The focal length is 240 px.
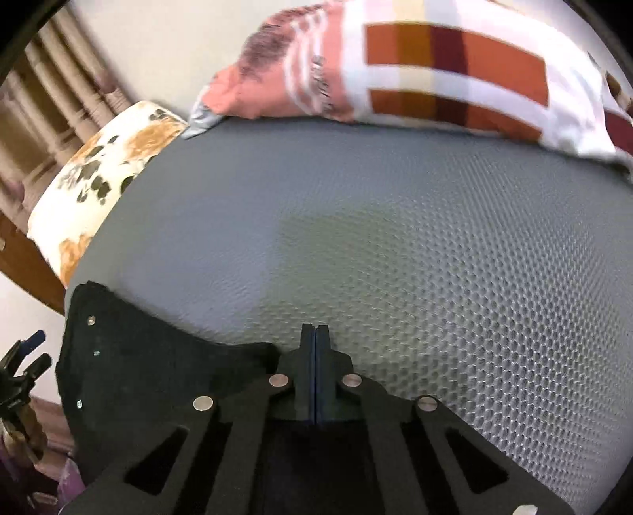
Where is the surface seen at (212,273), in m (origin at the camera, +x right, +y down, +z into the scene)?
(-0.081, 0.006, 0.174)

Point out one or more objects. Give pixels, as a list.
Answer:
- pants (150, 357)

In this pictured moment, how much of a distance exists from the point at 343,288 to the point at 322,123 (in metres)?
0.208

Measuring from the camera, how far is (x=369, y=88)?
0.164 metres

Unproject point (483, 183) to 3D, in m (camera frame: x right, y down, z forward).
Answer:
(0.126, -0.063, 0.145)

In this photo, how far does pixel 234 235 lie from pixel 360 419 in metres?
0.165

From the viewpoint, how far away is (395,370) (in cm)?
10.1

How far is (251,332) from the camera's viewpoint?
0.137 m

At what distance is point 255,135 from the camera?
0.278 meters

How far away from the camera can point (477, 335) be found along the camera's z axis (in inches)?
3.85

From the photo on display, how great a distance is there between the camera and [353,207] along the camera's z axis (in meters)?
0.164

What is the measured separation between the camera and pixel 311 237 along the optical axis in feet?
0.521

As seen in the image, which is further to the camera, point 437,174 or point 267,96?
point 267,96

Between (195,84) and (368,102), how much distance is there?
63.4cm

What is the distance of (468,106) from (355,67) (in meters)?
0.101

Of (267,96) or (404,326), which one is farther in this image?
(267,96)

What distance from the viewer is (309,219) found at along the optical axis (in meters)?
0.170

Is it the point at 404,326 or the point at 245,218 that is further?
the point at 245,218
